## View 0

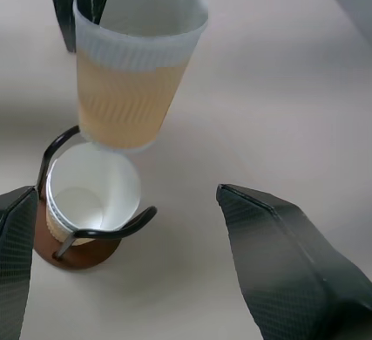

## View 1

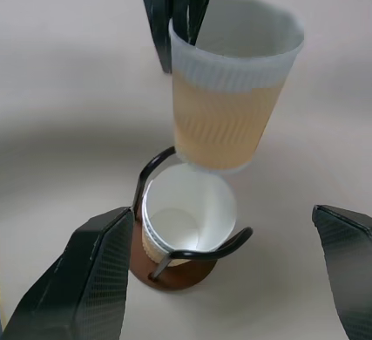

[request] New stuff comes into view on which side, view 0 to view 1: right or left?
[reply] Left
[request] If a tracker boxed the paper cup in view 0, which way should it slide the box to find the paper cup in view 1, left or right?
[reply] Right
